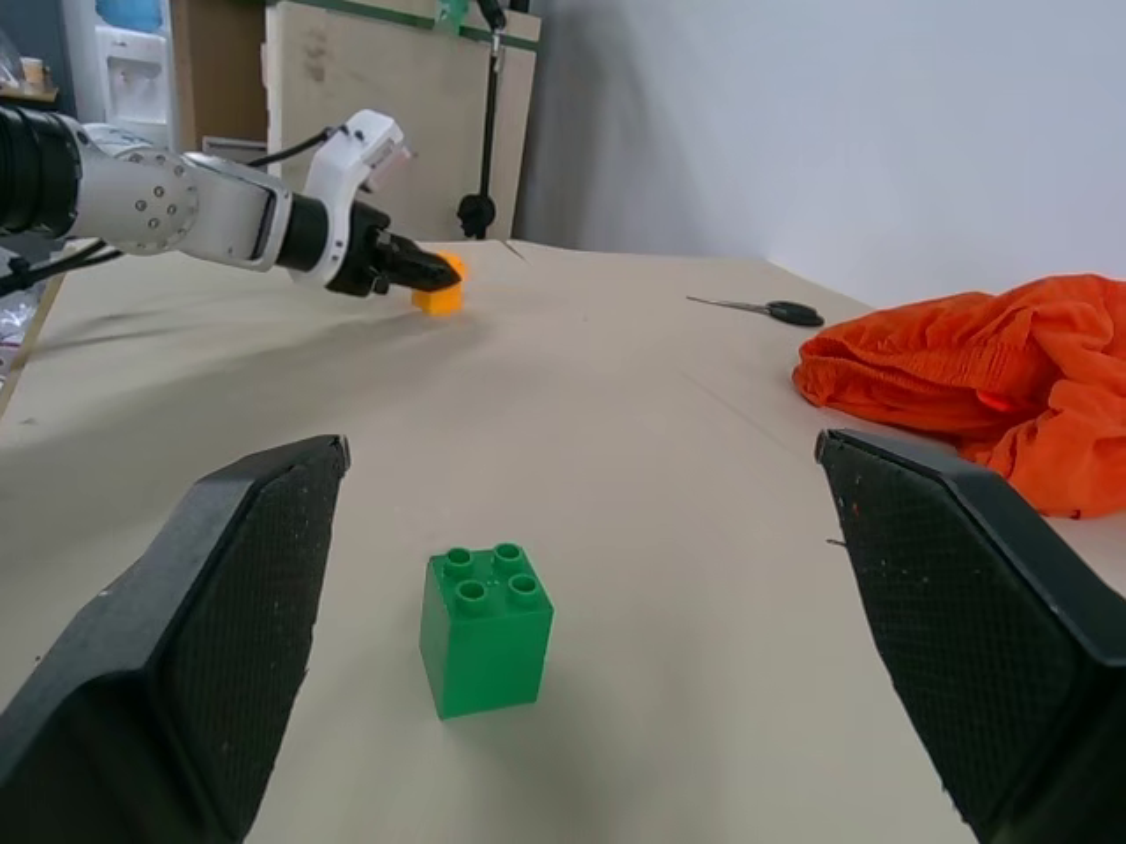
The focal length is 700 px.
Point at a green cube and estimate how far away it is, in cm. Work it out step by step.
Position in the image: (488, 626)
Edges: (478, 548), (494, 709)
Size in pixels = √((494 - 478)² + (709 - 548)²) = 162 px
True size ≈ 4.9 cm
Distance = focal length · true size / size in pixels = 700 · 4.9 / 162 = 21.2 cm
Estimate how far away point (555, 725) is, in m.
0.212
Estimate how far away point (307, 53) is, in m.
1.081
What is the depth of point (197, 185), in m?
0.371
